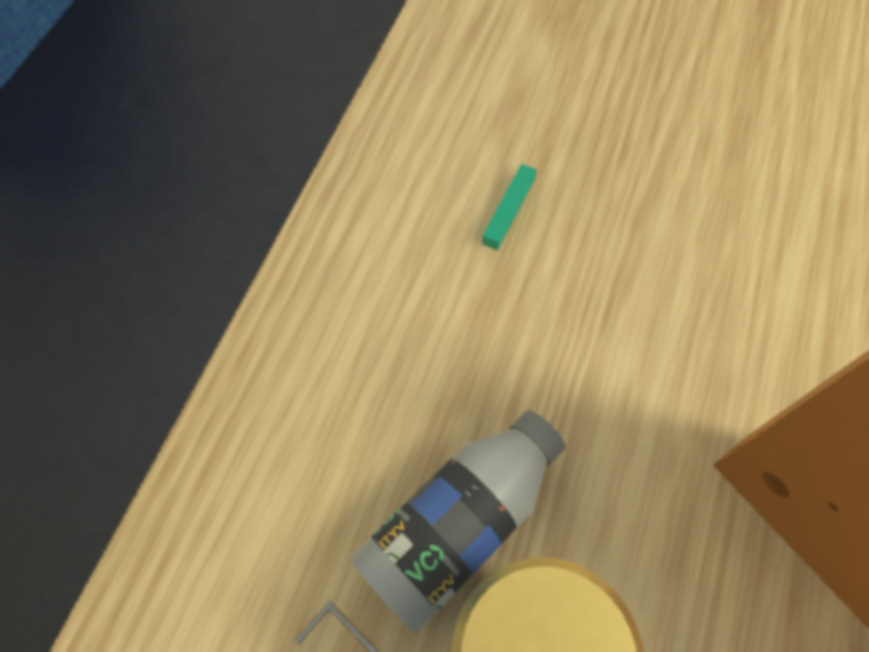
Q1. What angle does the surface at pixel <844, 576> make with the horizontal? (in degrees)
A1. approx. 90 degrees

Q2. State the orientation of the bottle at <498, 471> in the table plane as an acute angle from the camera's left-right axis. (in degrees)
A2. approx. 44 degrees

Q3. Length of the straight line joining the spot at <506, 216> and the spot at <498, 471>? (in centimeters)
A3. approx. 19 cm

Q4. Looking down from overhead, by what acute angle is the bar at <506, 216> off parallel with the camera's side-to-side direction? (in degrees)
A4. approx. 64 degrees

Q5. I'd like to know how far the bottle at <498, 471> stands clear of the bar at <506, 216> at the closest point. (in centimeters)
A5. approx. 12 cm

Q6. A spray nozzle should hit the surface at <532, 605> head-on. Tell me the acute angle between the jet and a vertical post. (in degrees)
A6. approx. 0 degrees

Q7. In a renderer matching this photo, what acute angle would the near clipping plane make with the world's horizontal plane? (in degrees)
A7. approx. 25 degrees

